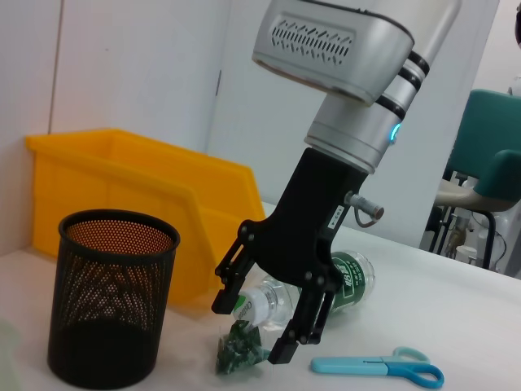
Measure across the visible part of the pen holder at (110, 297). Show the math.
Real size ≈ 7.5 cm
Opposite edges: (54, 294), (166, 305)
Size in the image = √((166 - 54)² + (305 - 294)²) = 113 px
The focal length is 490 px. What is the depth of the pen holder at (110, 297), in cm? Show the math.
Distance from the camera = focal length × real size / size in the image = 490 × 7.5 / 113 = 32.5 cm
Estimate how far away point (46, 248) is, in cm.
51.0
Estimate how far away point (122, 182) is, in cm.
45.0
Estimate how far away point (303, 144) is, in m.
0.848
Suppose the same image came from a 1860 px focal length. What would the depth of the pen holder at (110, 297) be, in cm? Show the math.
Distance from the camera = focal length × real size / size in the image = 1860 × 7.5 / 113 = 123.5 cm
